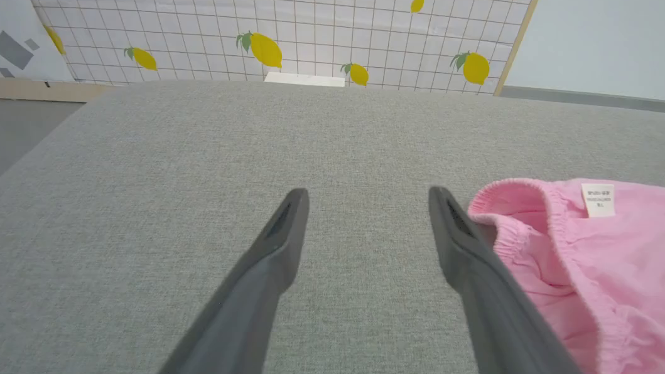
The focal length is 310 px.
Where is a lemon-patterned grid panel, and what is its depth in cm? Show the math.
Pixel: (307, 17)
Edge pixels: (51, 27), (520, 27)
Size in the image = 520 - 51 = 469 px
Real size ≈ 113.9 cm
Distance from the camera = focal length × real size / size in the image = 310 × 113.9 / 469 = 75.3 cm
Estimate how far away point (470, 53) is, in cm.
78.1
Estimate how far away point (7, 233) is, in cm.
19.8
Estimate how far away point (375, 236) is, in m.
0.208
